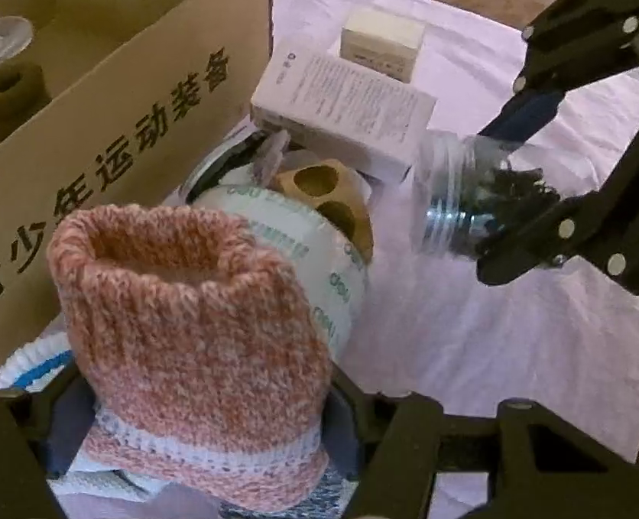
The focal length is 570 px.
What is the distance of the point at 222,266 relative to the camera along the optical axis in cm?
11.4

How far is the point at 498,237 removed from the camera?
22.1 cm

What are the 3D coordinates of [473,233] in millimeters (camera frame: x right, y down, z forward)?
(62, -10, 222)

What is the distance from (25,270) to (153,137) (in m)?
0.09

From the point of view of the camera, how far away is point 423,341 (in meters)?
0.27

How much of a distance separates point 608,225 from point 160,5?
12.44 inches

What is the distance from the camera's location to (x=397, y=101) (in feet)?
0.85

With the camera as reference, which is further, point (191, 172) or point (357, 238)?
point (191, 172)

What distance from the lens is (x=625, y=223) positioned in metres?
0.17

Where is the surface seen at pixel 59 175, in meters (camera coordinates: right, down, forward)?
(-0.107, -0.035, 0.217)

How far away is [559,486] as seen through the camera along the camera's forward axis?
7.3cm

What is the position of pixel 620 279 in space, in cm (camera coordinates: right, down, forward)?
(9.9, 0.7, 16.7)

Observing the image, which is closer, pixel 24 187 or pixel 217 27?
pixel 24 187

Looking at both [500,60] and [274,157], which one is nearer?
[274,157]

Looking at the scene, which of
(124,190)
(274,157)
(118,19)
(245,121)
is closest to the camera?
(274,157)

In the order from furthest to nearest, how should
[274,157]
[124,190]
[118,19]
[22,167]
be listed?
1. [118,19]
2. [124,190]
3. [274,157]
4. [22,167]

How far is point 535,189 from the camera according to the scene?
0.22 meters

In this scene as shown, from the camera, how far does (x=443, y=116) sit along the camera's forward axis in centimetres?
36.2

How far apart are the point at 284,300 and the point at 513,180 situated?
148mm

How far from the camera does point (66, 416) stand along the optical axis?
0.325 ft

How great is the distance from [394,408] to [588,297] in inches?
8.86

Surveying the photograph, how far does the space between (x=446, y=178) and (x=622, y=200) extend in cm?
7.3

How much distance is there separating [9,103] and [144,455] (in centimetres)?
23.0
